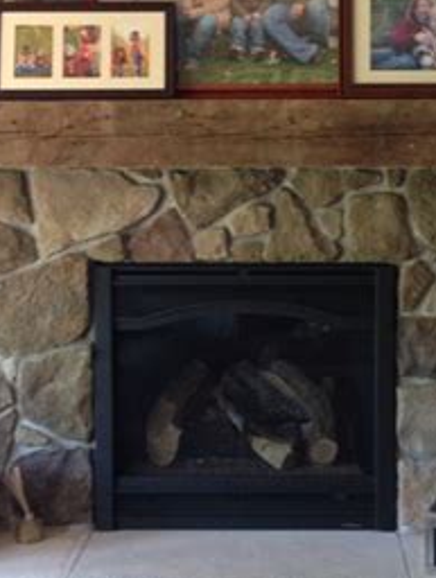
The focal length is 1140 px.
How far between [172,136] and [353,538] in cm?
117

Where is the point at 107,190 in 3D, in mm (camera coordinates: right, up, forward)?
(-296, 264, 3056)

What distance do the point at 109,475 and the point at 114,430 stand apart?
12 cm

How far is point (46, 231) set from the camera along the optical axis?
3083 mm

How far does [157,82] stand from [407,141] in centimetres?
67

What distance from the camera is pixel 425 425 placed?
305 cm

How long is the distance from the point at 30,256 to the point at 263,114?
2.45 feet

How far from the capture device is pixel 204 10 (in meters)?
2.97

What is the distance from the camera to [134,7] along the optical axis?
295cm

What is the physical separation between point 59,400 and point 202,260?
543 millimetres

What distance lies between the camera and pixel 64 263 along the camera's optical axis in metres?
3.09

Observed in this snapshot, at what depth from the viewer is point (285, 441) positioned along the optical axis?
10.5ft

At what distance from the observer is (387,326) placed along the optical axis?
3.06 m

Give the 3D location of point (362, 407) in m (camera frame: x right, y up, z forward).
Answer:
(0.41, -0.33, 3.21)

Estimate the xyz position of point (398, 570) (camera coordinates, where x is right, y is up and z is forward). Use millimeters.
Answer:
(447, -692, 2843)

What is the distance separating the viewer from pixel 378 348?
3.08 meters

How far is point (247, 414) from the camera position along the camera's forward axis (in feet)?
10.8

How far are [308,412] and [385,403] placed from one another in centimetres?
25
